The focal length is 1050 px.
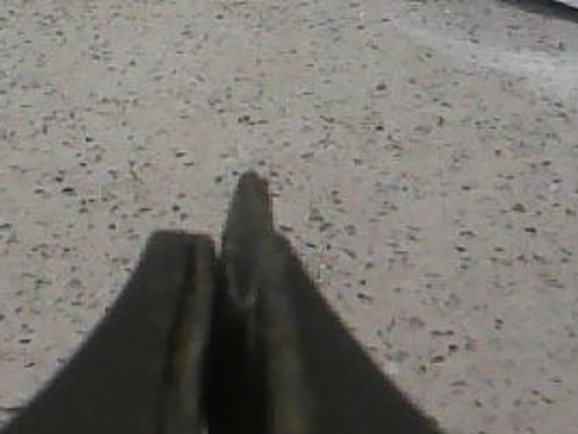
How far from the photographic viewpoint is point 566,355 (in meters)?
0.206

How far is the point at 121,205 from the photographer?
22.8cm

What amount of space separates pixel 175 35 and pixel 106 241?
0.296 ft

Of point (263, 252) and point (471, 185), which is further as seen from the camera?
point (471, 185)

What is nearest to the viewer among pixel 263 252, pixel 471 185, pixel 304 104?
pixel 263 252

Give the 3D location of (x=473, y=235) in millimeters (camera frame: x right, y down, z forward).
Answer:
(39, 4, 231)

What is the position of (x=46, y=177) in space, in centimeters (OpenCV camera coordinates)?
(-5.4, -0.9, 23.3)

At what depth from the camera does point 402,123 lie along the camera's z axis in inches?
10.39

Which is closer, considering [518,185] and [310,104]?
[518,185]

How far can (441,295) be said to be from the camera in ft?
0.708

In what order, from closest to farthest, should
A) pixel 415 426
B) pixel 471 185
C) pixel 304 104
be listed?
pixel 415 426 < pixel 471 185 < pixel 304 104

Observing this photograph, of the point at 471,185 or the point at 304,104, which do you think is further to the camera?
the point at 304,104

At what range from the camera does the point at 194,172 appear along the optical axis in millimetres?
240

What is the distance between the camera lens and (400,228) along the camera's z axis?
0.231 metres

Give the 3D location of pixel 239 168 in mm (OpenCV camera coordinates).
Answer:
(-11, -11, 242)

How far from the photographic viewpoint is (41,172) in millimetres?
234

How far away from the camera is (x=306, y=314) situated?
0.102 meters

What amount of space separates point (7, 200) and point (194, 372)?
0.142 meters

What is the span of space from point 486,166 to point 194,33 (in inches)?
3.59

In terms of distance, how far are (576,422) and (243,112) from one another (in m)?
0.109

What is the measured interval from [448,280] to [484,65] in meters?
0.093

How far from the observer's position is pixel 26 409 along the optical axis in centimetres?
8.1

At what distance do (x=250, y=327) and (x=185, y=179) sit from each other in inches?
5.38
